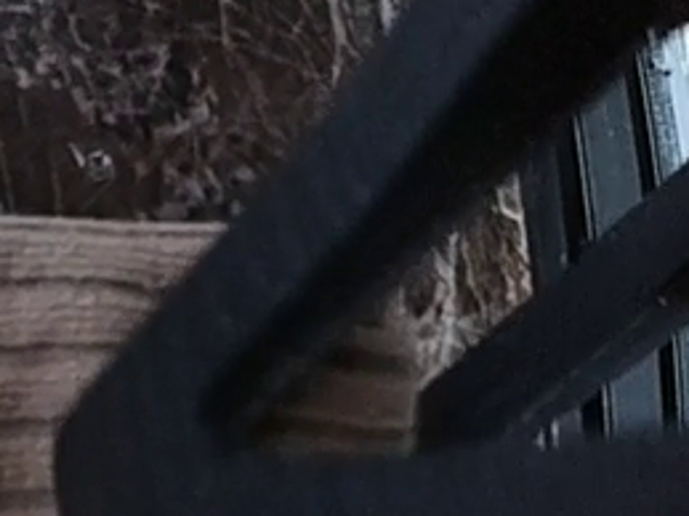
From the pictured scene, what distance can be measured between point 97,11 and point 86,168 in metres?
0.019

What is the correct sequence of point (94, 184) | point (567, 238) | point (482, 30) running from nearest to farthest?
1. point (482, 30)
2. point (94, 184)
3. point (567, 238)

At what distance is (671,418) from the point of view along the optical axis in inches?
6.81

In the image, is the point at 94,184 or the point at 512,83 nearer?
the point at 512,83

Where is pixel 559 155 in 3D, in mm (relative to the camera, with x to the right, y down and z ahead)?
(38, -18, 158)

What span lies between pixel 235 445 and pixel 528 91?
0.033 meters

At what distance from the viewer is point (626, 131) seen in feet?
0.569

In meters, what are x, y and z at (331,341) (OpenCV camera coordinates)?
(-0.001, 0.006, 0.067)

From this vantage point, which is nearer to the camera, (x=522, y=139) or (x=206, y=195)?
(x=522, y=139)

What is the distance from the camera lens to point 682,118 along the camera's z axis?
0.190 metres

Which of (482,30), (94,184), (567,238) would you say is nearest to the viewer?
(482,30)

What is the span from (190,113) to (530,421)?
0.170ft

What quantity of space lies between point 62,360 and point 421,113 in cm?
4.6

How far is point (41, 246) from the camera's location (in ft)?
0.289

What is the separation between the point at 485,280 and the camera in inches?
5.42

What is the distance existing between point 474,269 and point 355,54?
0.036 metres

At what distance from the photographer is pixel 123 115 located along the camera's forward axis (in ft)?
0.324

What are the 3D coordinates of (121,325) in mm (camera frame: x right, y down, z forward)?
(-23, 7, 92)

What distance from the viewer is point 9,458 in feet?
0.266

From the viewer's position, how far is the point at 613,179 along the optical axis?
0.549ft

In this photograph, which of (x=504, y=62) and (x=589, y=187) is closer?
(x=504, y=62)

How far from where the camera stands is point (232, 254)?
0.218 feet

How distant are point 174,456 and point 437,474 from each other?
0.020 meters
